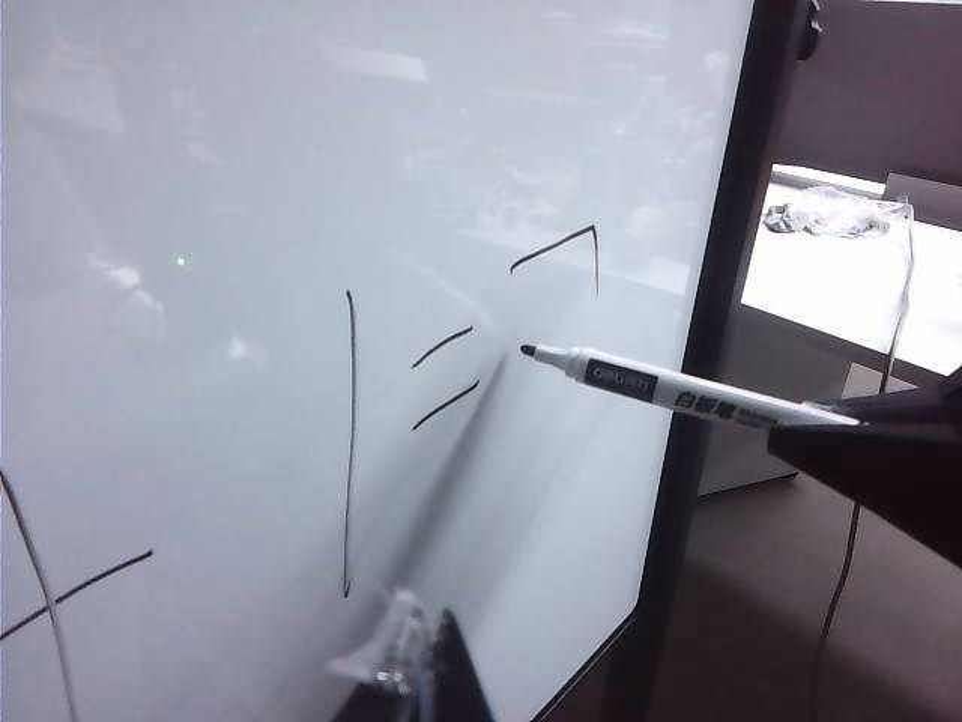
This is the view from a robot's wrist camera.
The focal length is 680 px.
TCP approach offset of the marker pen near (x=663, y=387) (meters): 0.166
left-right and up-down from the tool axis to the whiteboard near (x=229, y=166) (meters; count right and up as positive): (-0.059, 0.039)
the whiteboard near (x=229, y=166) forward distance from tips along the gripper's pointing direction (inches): 4.4
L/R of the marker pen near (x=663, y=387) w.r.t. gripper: right
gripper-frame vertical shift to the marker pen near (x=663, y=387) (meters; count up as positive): -0.059
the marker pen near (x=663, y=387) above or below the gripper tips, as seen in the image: above
